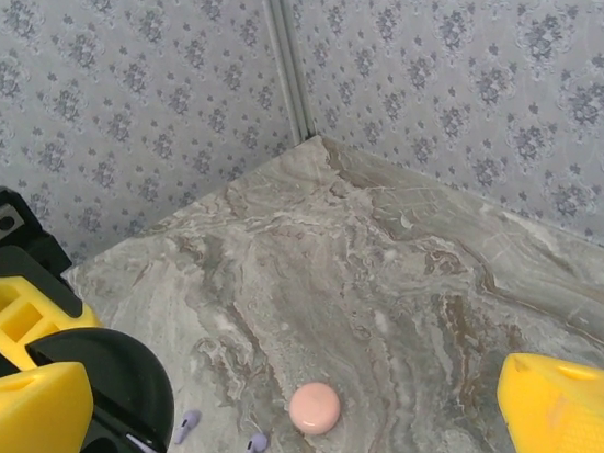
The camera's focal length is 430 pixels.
Question: After mirroring the image left-to-right, would the case lid at (118, 375) sit to the right or left of the pink round disc at (314, 407)?
Answer: Right.

Question: Does the pink round disc at (314, 407) fail to be nearer the camera than the case lid at (118, 375)?
Answer: Yes.

Question: Applying a synthetic depth-of-field filter focused right near the lens, which would lose less detail, the pink round disc at (314, 407) or the case lid at (118, 375)?
Answer: The case lid.

Question: Which object has less sideways clearance from the picture's right border, the case lid at (118, 375) or the pink round disc at (314, 407)?
Answer: The pink round disc.

